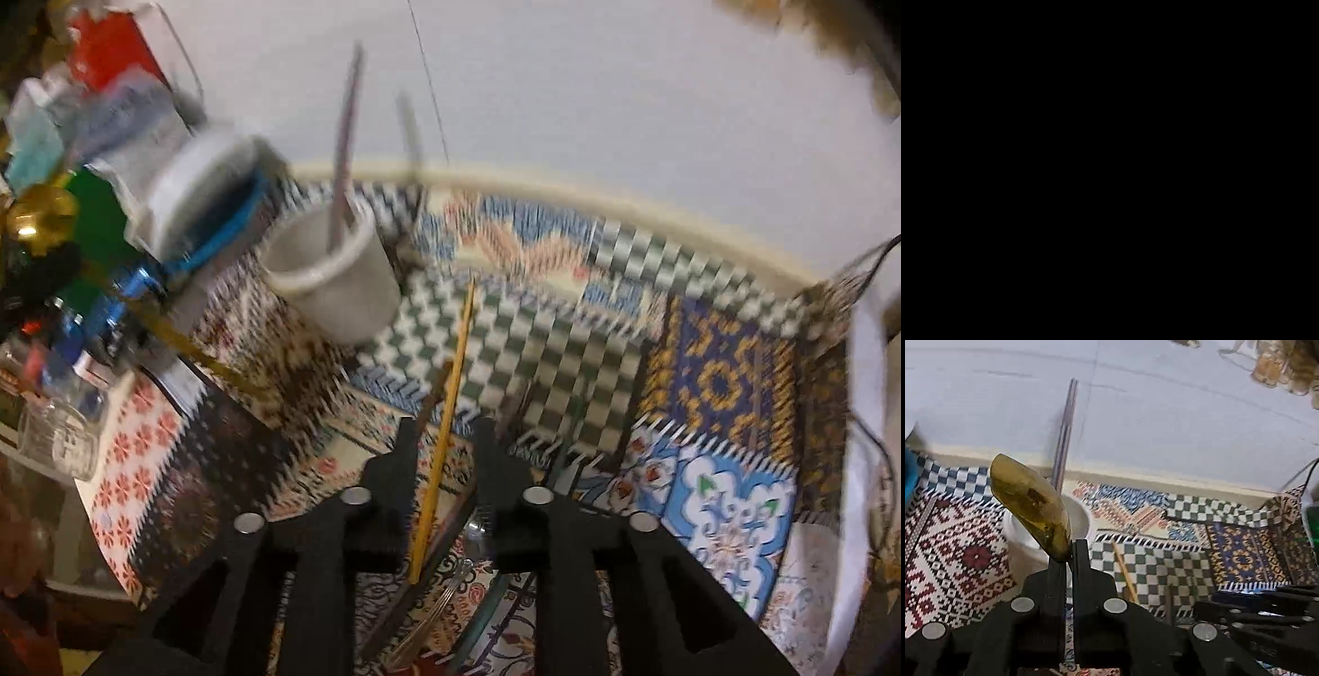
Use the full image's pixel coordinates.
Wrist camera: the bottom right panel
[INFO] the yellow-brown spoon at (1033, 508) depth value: 9.7 cm
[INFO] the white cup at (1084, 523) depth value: 29.8 cm
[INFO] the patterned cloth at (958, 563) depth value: 30.7 cm
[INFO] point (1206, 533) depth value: 45.9 cm
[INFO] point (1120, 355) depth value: 31.3 cm
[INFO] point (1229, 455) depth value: 44.7 cm
